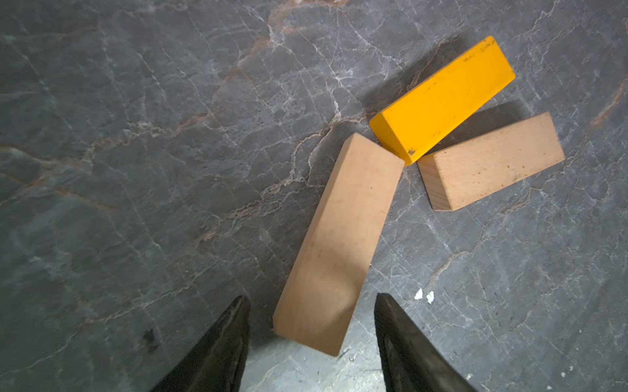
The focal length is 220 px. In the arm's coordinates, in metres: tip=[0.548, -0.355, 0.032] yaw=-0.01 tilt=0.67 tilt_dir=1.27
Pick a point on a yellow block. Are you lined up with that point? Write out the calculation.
Yellow block: at (413, 124)
Going straight down, the gripper lands at: (313, 311)
Error right in the image ≈ 0.050 m
Error up in the image ≈ 0.082 m
Image right, in the arm's axes = (cos(yaw), sin(yaw)) = (cos(-0.01), sin(-0.01)) = (1.000, -0.010)
Image up, in the arm's axes = (-sin(yaw), cos(yaw)) = (0.010, 1.000)
Move = error right · image right + error up · image up = 0.050 · (1.000, -0.010) + 0.082 · (0.010, 1.000) = (0.051, 0.082) m
New position = tip + move = (0.548, -0.355) + (0.051, 0.082) = (0.599, -0.273) m
Distance to move = √(0.051² + 0.082²) = 0.097 m
Lined up (within 0.02 m)? 0.097 ≥ 0.02, so no
